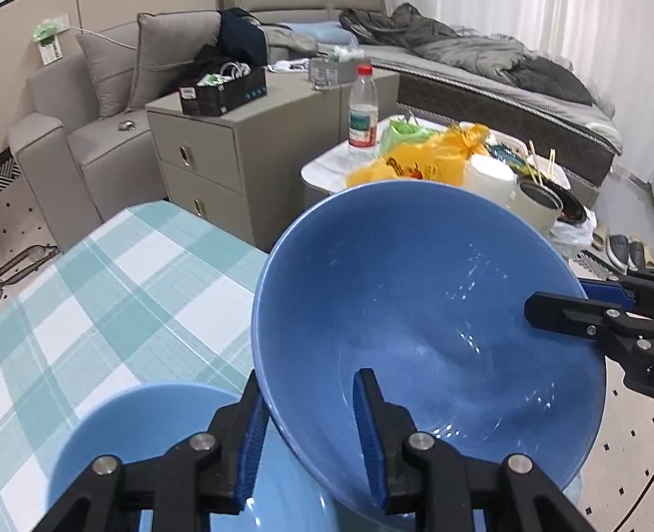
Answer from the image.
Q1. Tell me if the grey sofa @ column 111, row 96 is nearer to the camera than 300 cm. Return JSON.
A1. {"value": true}

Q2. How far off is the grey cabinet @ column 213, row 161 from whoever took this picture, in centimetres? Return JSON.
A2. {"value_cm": 72.6}

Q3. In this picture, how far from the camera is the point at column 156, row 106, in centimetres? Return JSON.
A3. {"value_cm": 74.2}

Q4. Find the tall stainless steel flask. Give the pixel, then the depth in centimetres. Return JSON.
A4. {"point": null, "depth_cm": null}

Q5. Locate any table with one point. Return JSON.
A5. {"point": [62, 312]}

